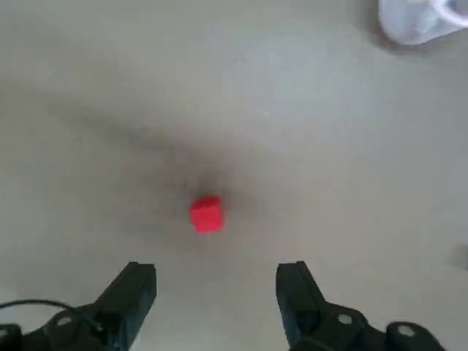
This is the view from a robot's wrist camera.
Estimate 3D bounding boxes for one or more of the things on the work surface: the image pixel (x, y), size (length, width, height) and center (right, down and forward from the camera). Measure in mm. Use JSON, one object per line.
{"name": "red cube", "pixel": [207, 213], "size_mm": [39, 38, 37], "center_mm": [-32, 48, 370]}

